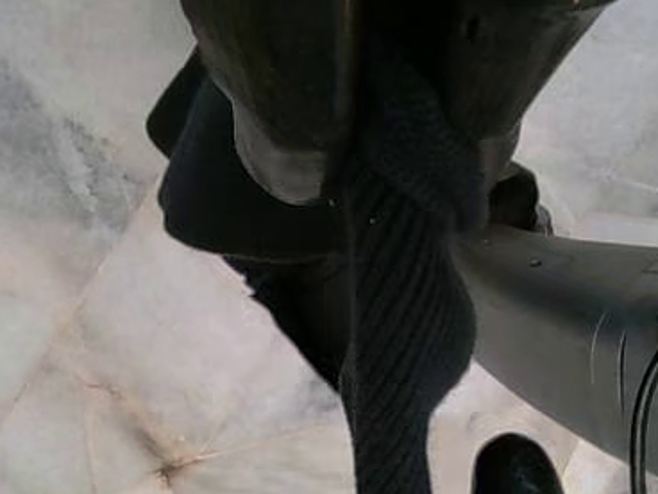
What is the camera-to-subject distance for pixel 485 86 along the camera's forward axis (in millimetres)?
71

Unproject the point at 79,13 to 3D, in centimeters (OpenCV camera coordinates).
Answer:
(-25.5, -23.9, 72.9)

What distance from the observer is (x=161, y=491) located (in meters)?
0.954

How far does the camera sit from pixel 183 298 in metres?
0.855

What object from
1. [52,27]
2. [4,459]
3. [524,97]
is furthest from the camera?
[4,459]

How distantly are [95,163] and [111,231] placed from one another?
0.262ft

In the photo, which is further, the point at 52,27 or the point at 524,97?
the point at 52,27

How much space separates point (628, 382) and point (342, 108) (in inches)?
9.55

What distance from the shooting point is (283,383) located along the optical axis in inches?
36.26

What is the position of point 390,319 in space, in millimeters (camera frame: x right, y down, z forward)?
(6, 7, 68)

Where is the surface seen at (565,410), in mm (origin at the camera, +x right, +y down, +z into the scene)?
(104, 72, 313)

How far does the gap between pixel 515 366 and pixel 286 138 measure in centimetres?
29.9

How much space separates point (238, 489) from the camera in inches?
38.33

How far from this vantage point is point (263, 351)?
899 mm

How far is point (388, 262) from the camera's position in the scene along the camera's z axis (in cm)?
6.7

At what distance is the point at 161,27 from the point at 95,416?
481mm

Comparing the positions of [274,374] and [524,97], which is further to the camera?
[274,374]

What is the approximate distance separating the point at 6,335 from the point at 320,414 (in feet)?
1.324

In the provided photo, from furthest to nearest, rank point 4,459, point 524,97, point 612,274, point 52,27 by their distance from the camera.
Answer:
point 4,459, point 52,27, point 612,274, point 524,97

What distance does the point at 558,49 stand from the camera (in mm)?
66

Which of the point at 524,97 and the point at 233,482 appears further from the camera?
the point at 233,482

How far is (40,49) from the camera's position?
2.410 feet
